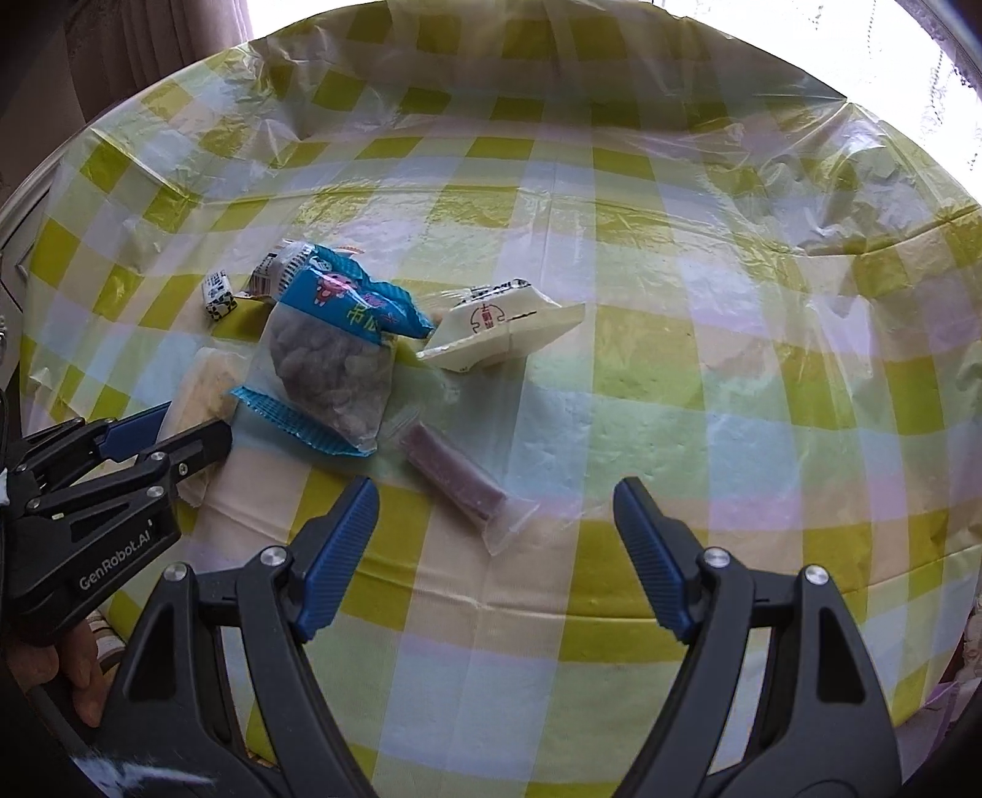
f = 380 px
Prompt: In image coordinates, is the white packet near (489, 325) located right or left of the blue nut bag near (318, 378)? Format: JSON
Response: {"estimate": "right"}

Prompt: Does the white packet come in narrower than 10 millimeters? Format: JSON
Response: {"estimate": false}

